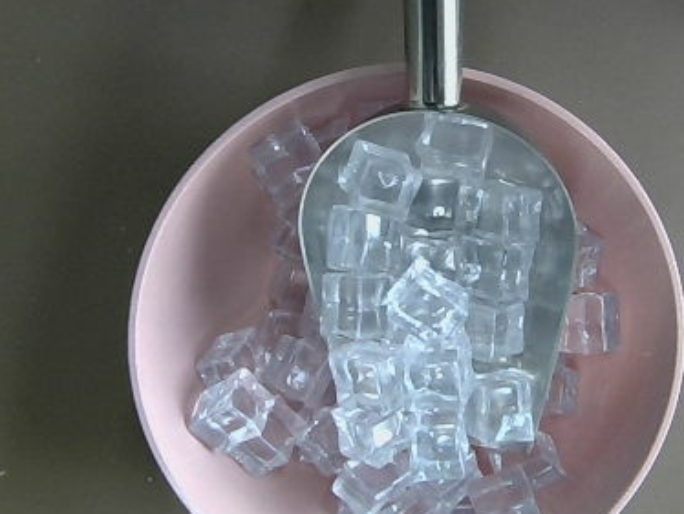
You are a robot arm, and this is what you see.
what is distance of pixel (203, 33) to the camera
Give it in centimeters.
38.2 cm
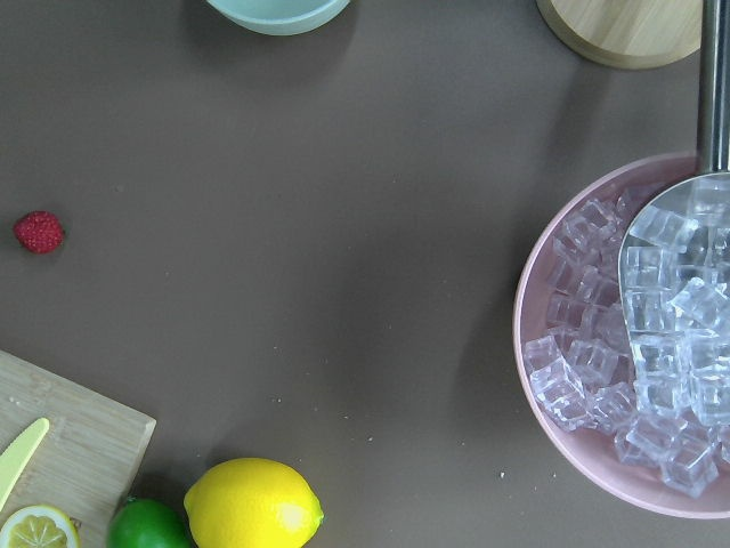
what is distance of pixel (73, 308) to the camera
Give it in centimeters.
40.4 cm
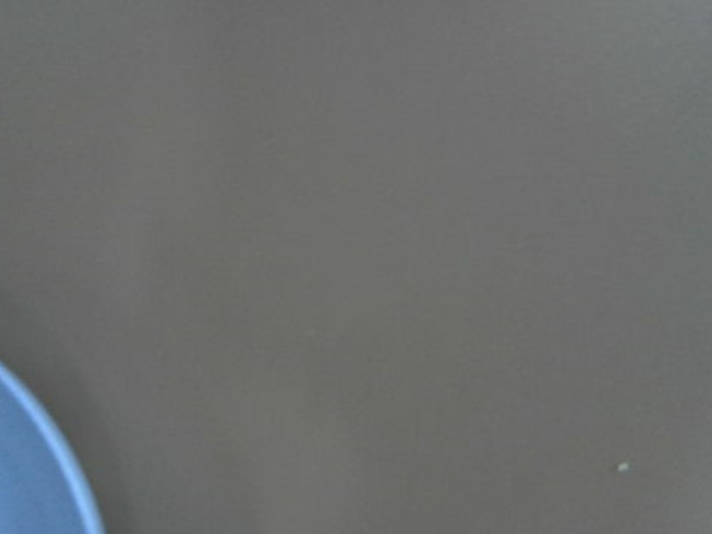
what is distance of pixel (484, 74) to the camera
Give it in centimeters.
22.9 cm
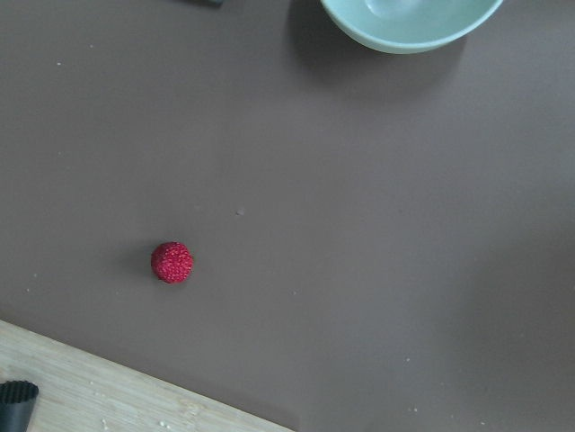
what is distance of pixel (179, 149) to the camera
Give it in centimeters.
33.2 cm
